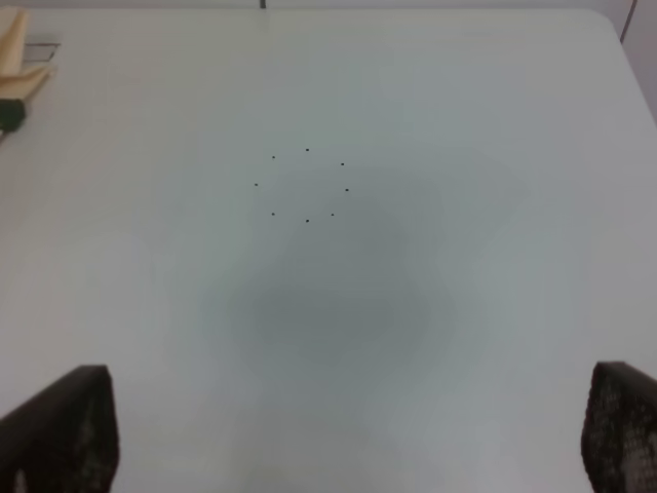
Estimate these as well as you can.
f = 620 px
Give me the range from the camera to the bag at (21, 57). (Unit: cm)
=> 61.9 cm or so.
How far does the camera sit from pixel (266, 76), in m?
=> Its depth is about 0.630 m.
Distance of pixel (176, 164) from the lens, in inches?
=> 21.7 in or so.
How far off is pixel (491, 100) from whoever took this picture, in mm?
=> Somewhere near 587 mm.
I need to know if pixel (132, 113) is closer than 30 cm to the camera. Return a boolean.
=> false
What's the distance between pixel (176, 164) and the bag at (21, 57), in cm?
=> About 21.6 cm.
